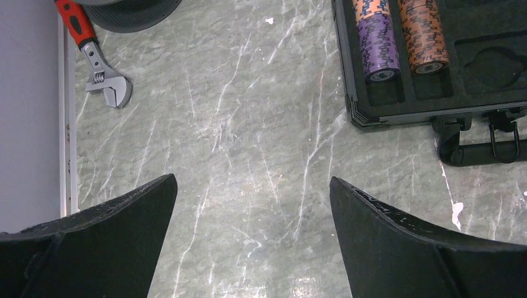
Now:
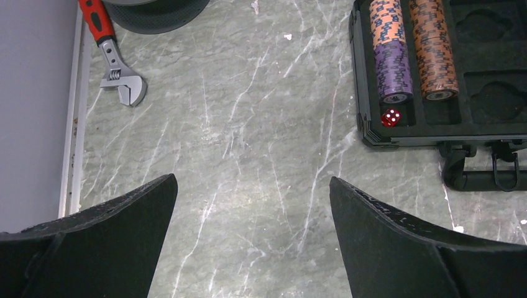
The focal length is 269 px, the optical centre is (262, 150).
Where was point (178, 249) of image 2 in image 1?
[176, 245]
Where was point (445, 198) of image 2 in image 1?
[443, 175]
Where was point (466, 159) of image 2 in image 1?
[461, 132]
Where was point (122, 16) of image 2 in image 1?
[101, 16]
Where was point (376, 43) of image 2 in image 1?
[359, 18]
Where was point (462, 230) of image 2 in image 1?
[461, 206]
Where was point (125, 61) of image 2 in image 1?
[108, 62]
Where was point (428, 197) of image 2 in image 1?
[424, 175]
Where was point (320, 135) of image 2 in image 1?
[309, 120]
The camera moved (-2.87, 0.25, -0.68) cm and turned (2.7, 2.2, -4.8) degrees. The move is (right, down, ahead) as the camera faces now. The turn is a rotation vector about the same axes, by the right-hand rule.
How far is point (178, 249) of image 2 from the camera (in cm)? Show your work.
Same point in image 1: (176, 245)
Lens distortion: small
Without the rotation = (176, 245) rotated by (-2.7, -2.2, 4.8) degrees = (154, 253)
Disparity in x = 154 − 178 = -24 px
Pixels from centre = 154 − 262 = -108 px
Depth = (focal length × move right − pixels from centre × move ahead) ÷ disparity = (269 × (-2.87) − (-108) × (-0.68)) ÷ (-24) = (-772.03 − 73.44) ÷ (-24) = -845.47 ÷ (-24) = 35.2 cm
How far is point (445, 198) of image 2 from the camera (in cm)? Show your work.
Same point in image 1: (443, 175)
Lens distortion: small
Without the rotation = (443, 175) rotated by (-2.7, -2.2, 4.8) degrees = (426, 201)
Disparity in x = 426 − 445 = -19 px
Pixels from centre = 426 − 262 = 164 px
Depth = (focal length × move right − pixels from centre × move ahead) ÷ disparity = (269 × (-2.87) − 164 × (-0.68)) ÷ (-19) = (-772.03 − (-111.52)) ÷ (-19) = -660.51 ÷ (-19) = 34.8 cm
